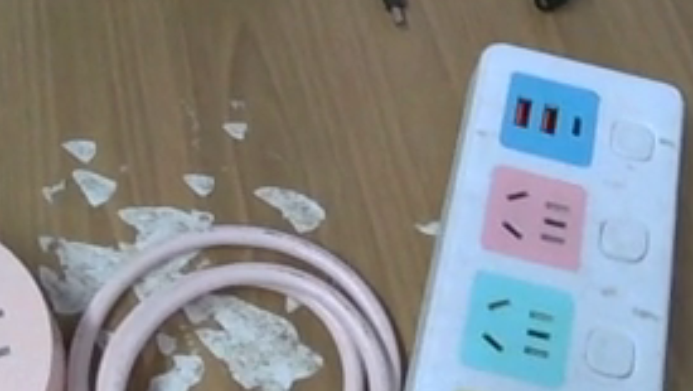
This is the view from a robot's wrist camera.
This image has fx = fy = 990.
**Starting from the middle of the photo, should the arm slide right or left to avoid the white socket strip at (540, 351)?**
Left.

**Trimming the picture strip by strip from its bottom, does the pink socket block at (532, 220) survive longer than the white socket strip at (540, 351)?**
Yes.

